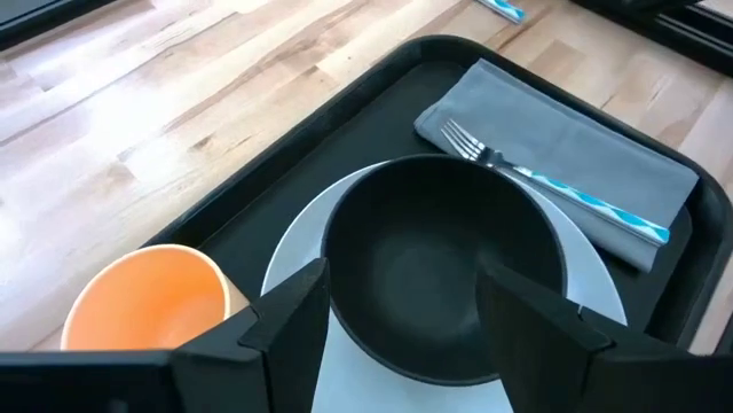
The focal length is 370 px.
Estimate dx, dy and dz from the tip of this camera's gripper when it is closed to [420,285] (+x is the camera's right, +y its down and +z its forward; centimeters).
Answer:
(3.1, 4.1, 18.6)

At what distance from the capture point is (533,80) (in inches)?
15.70

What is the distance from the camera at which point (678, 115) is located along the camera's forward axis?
16.46 inches

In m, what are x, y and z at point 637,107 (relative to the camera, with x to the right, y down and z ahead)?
(0.309, -0.119, 0.424)

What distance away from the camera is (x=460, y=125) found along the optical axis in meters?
0.382

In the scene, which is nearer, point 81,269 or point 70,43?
point 81,269

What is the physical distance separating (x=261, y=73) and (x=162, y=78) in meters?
0.113

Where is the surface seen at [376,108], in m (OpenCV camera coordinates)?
(0.007, -0.111, 0.406)

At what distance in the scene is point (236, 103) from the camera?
40.9 cm

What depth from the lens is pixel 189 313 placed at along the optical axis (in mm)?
270

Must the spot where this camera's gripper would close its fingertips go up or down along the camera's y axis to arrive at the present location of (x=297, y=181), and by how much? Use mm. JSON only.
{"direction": "up", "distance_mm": 46}

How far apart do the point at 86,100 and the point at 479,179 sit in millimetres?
424

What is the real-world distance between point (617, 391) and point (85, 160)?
456mm

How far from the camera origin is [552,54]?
1.531ft

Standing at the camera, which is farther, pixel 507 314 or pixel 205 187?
pixel 205 187

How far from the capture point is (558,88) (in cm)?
39.3

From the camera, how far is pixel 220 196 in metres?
0.325

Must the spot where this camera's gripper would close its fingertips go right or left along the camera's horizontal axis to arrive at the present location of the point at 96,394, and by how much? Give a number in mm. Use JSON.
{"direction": "left", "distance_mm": 37}

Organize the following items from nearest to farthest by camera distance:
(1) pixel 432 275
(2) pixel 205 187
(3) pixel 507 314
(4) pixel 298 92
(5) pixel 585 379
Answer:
(5) pixel 585 379 < (3) pixel 507 314 < (1) pixel 432 275 < (2) pixel 205 187 < (4) pixel 298 92

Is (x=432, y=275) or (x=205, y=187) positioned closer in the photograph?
(x=432, y=275)

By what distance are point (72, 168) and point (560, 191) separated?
0.468m

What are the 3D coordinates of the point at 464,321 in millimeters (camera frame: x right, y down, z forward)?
(72, 85, 280)

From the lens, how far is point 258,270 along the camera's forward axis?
317 millimetres

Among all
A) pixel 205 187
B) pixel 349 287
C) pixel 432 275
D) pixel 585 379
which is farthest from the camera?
pixel 205 187

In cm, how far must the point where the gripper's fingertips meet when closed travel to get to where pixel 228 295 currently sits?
13.9

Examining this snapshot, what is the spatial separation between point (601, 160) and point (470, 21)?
26.2 cm

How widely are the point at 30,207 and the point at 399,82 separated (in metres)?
0.388
